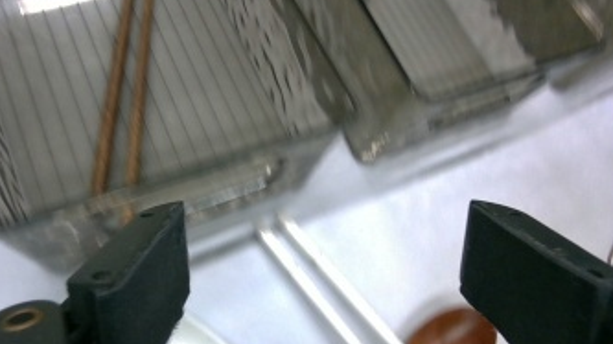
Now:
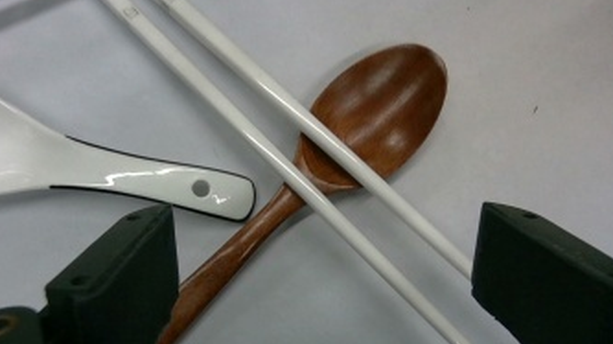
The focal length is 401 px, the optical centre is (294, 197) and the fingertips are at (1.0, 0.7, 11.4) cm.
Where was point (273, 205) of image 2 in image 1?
out of view
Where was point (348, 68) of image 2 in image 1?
[433, 320]
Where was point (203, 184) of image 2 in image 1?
out of view
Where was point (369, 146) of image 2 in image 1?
out of view
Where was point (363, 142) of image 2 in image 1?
out of view
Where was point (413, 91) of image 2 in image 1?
[476, 343]
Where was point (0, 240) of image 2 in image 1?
out of view
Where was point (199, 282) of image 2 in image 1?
out of view
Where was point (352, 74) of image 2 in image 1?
[437, 326]
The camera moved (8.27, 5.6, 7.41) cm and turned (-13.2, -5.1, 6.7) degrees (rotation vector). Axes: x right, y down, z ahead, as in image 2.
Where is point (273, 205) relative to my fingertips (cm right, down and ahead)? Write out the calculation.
In image 1: out of view, so can't triangulate
Estimated depth: about 14.3 cm
Right of the camera = (x - centre x) * depth / focal length = (273 - 294) * 14.3 / 401 = -0.7 cm
Down from the camera = (y - centre y) * depth / focal length = (205 - 197) * 14.3 / 401 = 0.3 cm
From the fingertips = (right, down, depth) - fingertips = (-0.7, 0.3, 14.3) - (1.0, 0.7, 11.4) = (-1.7, -0.4, 2.9) cm
Would closing now pinch that exact spot? no
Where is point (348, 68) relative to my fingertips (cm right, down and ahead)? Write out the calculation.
In image 1: (433, 320)
Lens distortion: small
With the camera's turn undone = (433, 320) rotated by (13.2, 5.1, -6.7) degrees = (476, 208)
Disparity in y = 208 - 68 = 140 px
Pixels from centre = 208 - 197 = 11 px
Depth = (focal length * move down - pixels from centre * move ahead) / disparity = (401 * 5.6 - 11 * 7.41) / 140 = (2245.6 - 81.51) / 140 = 2164.09 / 140 = 15.5 cm
Right of the camera = (x - centre x) * depth / focal length = (348 - 294) * 15.5 / 401 = 2.1 cm
Down from the camera = (y - centre y) * depth / focal length = (68 - 197) * 15.5 / 401 = -5.0 cm
From the fingertips = (right, down, depth) - fingertips = (2.1, -5.0, 15.5) - (1.0, 0.7, 11.4) = (1.1, -5.7, 4.1) cm
Would closing now pinch that exact spot? no
